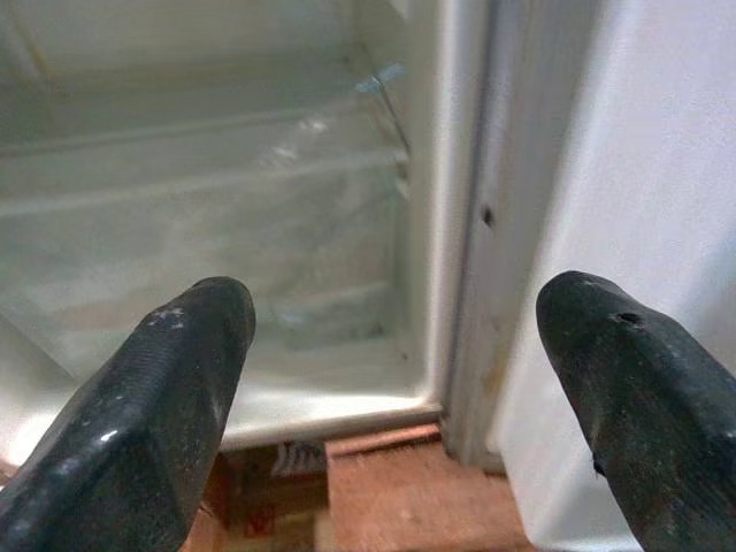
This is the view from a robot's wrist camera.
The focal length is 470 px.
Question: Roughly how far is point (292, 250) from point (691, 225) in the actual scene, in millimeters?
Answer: 327mm

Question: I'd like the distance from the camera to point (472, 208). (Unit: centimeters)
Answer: 25.8cm

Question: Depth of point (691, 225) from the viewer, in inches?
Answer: 5.6in

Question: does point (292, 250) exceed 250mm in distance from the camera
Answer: yep

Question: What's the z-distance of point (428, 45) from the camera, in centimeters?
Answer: 25.9cm

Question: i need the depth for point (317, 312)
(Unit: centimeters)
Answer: 48.7cm

